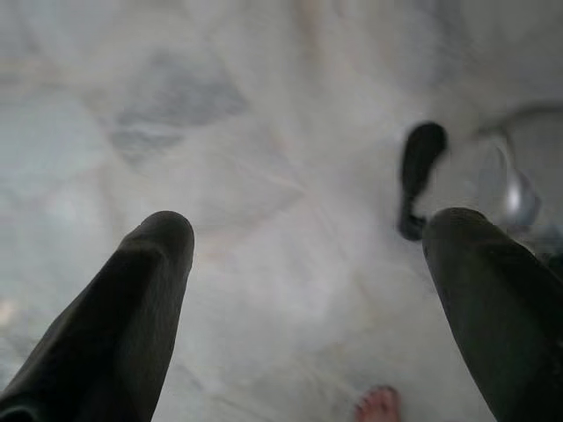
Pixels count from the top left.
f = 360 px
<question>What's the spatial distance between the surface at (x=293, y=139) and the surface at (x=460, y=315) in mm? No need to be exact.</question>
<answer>523</answer>
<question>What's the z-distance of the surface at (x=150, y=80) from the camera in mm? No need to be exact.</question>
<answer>589</answer>
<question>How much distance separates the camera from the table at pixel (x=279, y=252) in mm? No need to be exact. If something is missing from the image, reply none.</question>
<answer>none</answer>
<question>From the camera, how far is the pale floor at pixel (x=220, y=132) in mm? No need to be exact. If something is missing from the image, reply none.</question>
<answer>595</answer>
